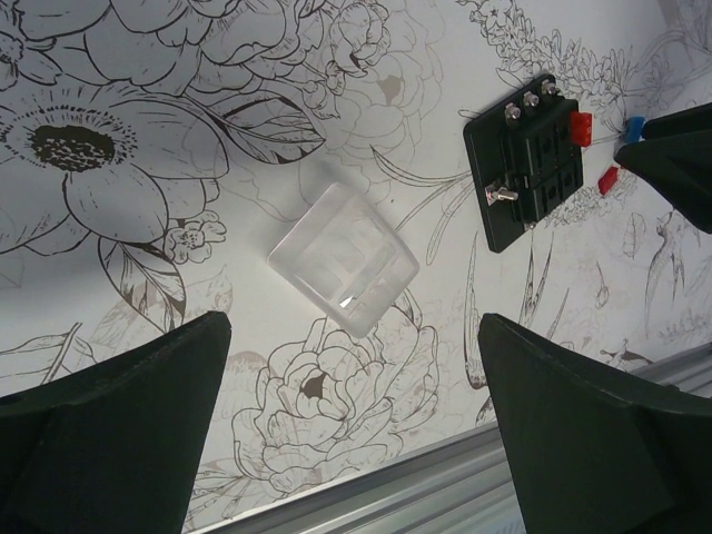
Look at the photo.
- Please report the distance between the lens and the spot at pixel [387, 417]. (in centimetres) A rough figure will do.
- The estimated depth of the spot at pixel [387, 417] from the camera is 27 centimetres.
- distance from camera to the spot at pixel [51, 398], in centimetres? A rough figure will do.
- The spot at pixel [51, 398] has a depth from the camera of 7 centimetres.
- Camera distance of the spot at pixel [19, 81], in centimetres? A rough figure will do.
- Seen from the camera, the spot at pixel [19, 81] lies at a depth of 13 centimetres.
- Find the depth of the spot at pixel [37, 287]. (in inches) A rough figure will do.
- The distance between the lens and the spot at pixel [37, 287] is 6 inches.
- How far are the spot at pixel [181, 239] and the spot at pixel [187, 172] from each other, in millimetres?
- The spot at pixel [181, 239] and the spot at pixel [187, 172] sit about 26 millimetres from each other.
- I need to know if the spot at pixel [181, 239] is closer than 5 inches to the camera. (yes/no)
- No
